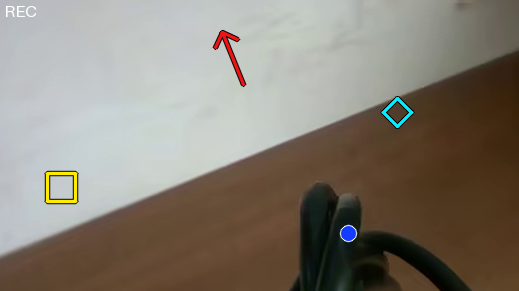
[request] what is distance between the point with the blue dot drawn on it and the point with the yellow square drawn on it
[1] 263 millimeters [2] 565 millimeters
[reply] 2
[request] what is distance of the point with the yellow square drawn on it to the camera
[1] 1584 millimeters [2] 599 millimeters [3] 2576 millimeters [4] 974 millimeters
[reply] 2
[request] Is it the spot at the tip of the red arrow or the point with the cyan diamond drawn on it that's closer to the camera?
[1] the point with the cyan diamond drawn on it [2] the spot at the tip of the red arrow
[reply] 2
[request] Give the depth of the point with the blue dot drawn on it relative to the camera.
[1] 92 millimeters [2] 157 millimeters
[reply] 1
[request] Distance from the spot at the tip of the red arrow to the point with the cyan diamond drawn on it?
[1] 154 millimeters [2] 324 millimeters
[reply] 2
